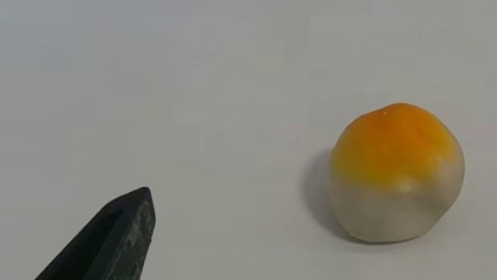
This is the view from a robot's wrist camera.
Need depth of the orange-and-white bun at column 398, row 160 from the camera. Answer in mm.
214
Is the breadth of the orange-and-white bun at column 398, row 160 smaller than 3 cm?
No
